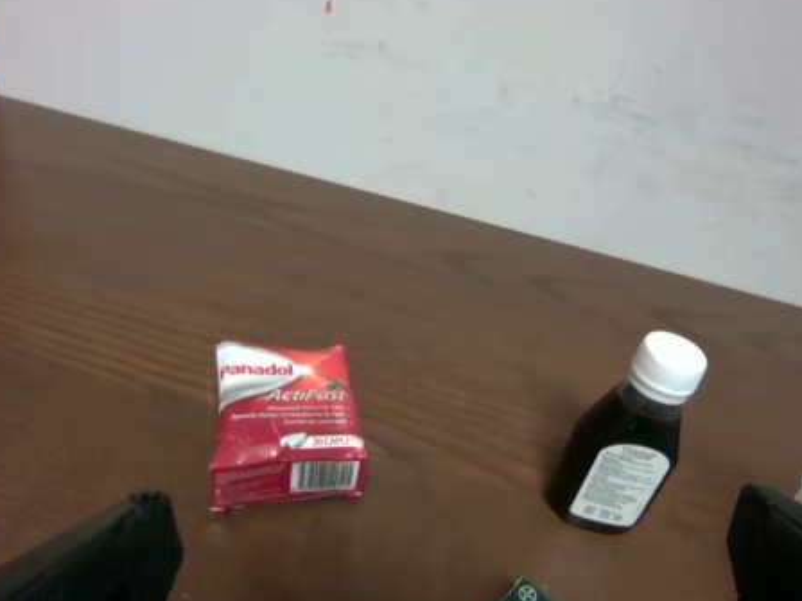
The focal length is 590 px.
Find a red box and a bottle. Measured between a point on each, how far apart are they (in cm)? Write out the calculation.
Red box: at (289, 454), depth: about 26.5 cm
Bottle: at (621, 454), depth: about 27.7 cm
Offset across the image: about 15.5 cm
Depth offset = 27.7 - 26.5 = 1.2 cm
Straight-line distance = sqrt(offset across the image^2 + depth offset^2) = sqrt(15.5^2 + 1.2^2) = 15.5 cm
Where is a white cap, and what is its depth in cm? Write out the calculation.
Position in the image: (670, 363)
Opposite edges: (636, 352), (698, 383)
Apparent span = sqrt((698 - 636)^2 + (383 - 352)^2) = 69 px
Physical span: about 3.0 cm
Depth = focal length * physical span / apparent span = 590 * 3.0 / 69 = 25.7 cm
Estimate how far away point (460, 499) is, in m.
0.307
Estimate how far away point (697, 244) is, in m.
0.592
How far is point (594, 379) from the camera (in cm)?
42.3
